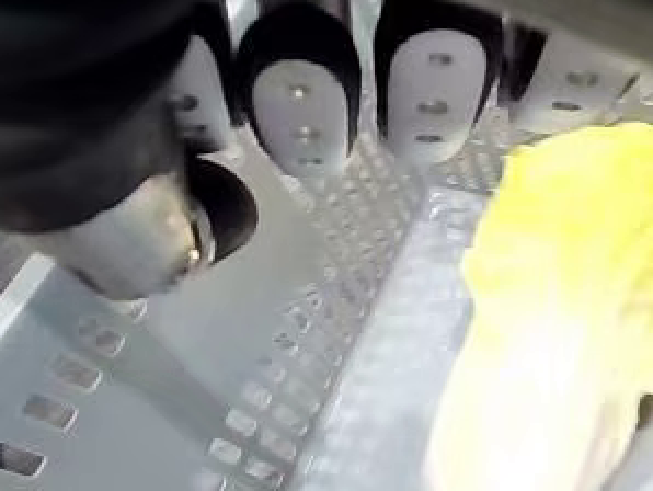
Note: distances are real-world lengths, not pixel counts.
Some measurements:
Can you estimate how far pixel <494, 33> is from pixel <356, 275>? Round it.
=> The distance is about 0.26 m.
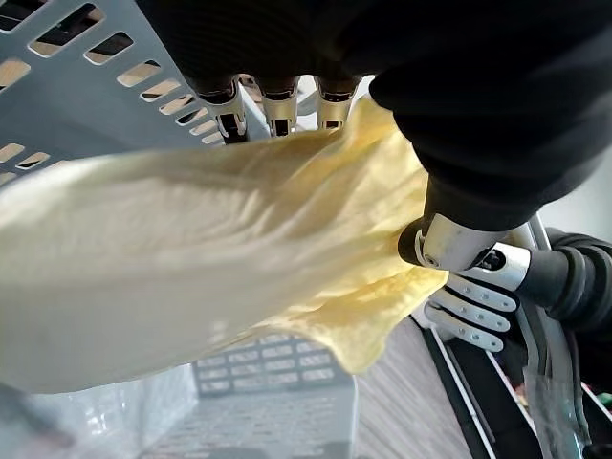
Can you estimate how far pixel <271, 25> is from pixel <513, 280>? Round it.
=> The distance is about 0.16 m.
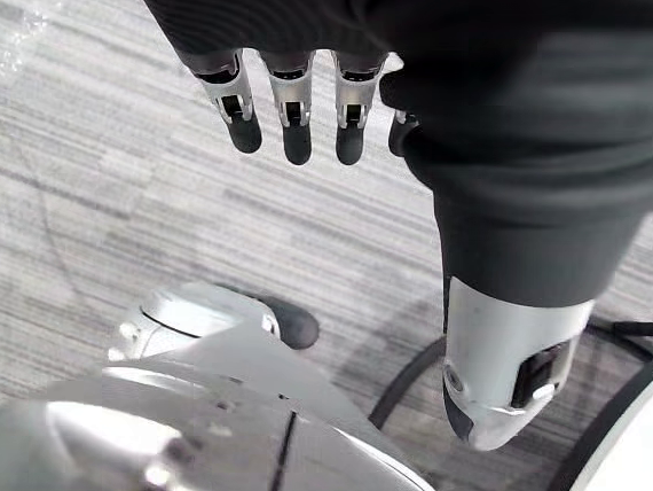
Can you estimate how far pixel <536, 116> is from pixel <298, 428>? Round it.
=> The distance is about 0.14 m.
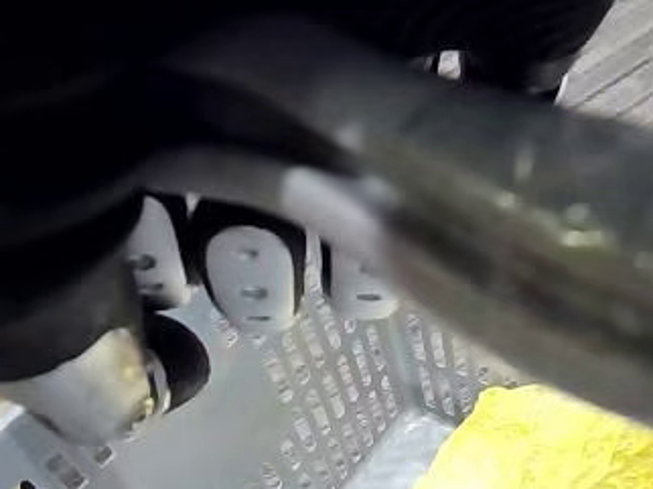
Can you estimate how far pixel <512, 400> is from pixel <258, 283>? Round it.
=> The distance is about 0.21 m.
